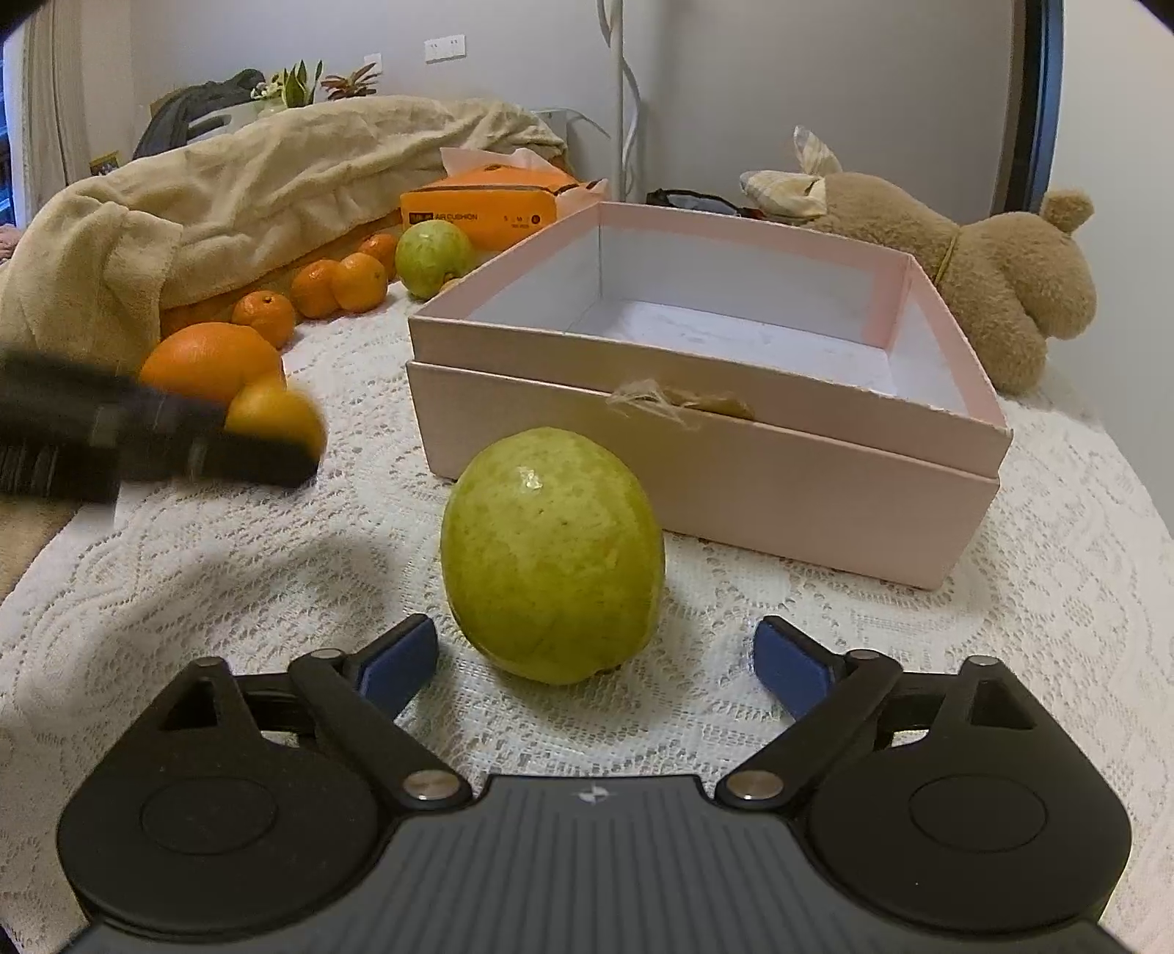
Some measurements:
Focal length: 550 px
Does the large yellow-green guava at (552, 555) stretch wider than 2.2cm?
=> Yes
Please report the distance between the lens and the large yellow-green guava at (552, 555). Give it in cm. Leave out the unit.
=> 10.6
